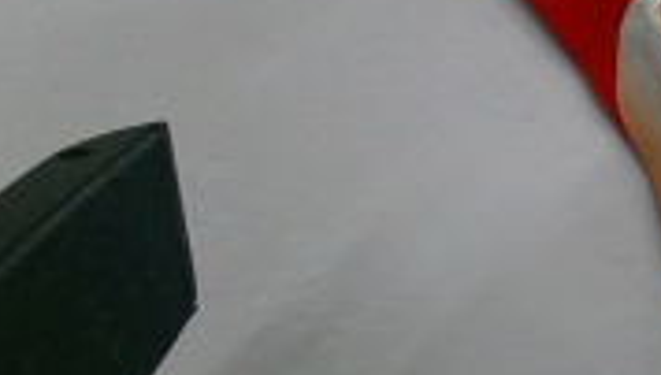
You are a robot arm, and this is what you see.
Which of these two is further from the camera: the surface at (217, 269), the surface at (57, 1)? Answer in a sentence.

The surface at (57, 1) is the more distant one.

Which of these two is further from the camera: the surface at (79, 306), the surface at (250, 20)? Answer in a sentence.

The surface at (250, 20) is the more distant one.

Using depth, how far is the surface at (250, 20) from the surface at (79, 306)? Tell me briefly.

Estimated: 91 mm.

What distance separates the surface at (596, 217) from the camera? Answer in a sentence.

Its depth is about 138 mm.

